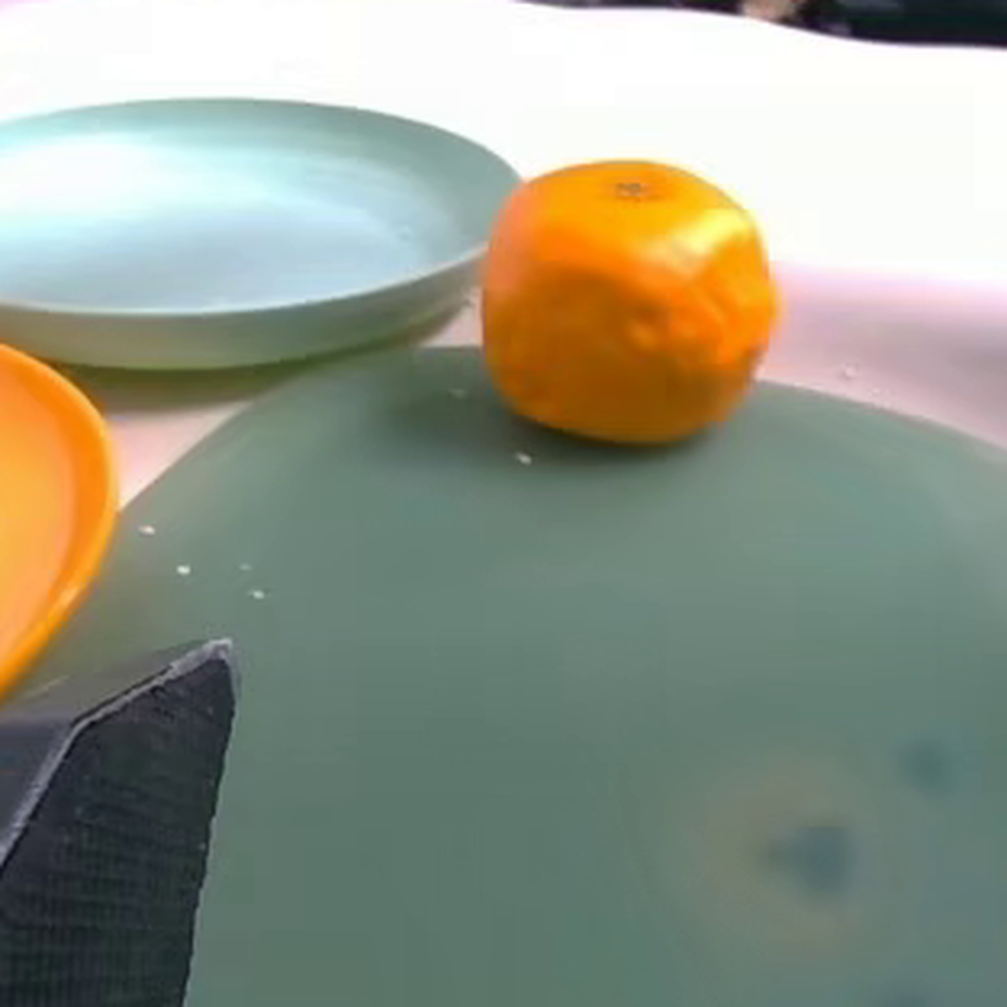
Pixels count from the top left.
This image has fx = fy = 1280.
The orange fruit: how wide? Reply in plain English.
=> Around 6.6 centimeters, I'd say.
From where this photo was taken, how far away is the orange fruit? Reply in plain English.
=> 26.7 centimeters.
